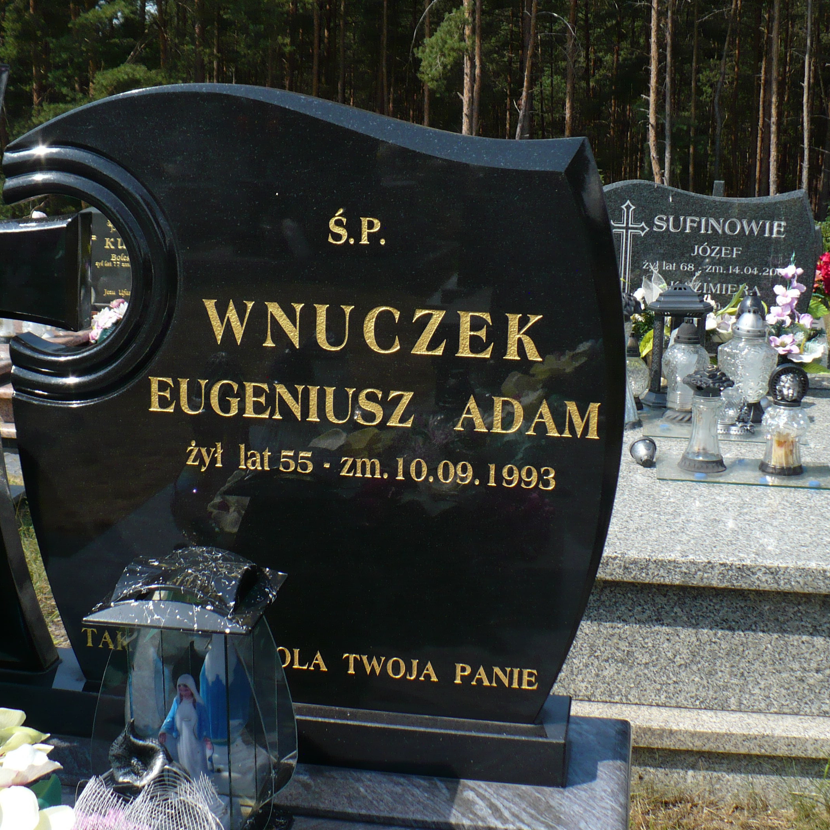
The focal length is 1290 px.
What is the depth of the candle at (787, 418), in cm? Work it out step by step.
Opposite edges: (790, 363), (781, 475)
True size ≈ 27.2 cm
Size in the image = √((790 − 781)² + (475 − 363)²) = 112 px
Depth = focal length × true size / size in the image = 1290 × 27.2 / 112 = 313.3 cm
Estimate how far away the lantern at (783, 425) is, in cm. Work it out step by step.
Opposite edges: (790, 362), (781, 475)
True size ≈ 27.2 cm
Size in the image = √((790 − 781)² + (475 − 362)²) = 113 px
Depth = focal length × true size / size in the image = 1290 × 27.2 / 113 = 310.5 cm
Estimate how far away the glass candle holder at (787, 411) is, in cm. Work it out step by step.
Opposite edges: (793, 364), (778, 475)
True size ≈ 27.1 cm
Size in the image = √((793 − 778)² + (475 − 364)²) = 112 px
Depth = focal length × true size / size in the image = 1290 × 27.1 / 112 = 312.1 cm
